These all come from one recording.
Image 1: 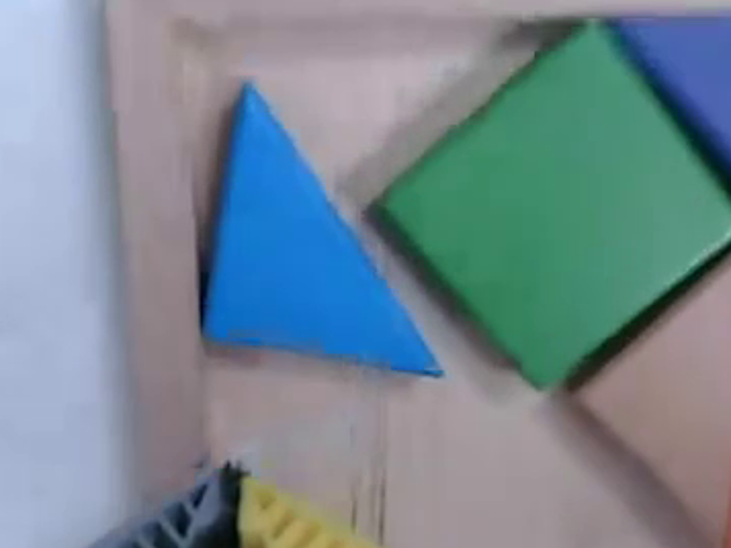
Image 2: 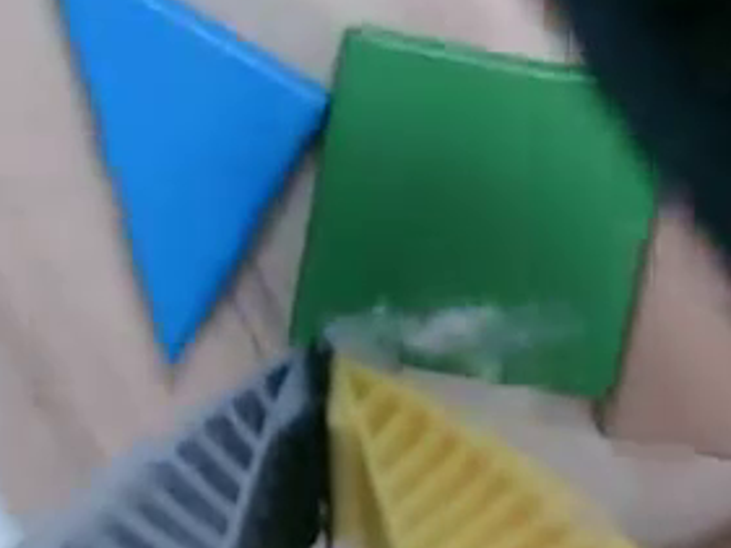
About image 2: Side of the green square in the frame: right.
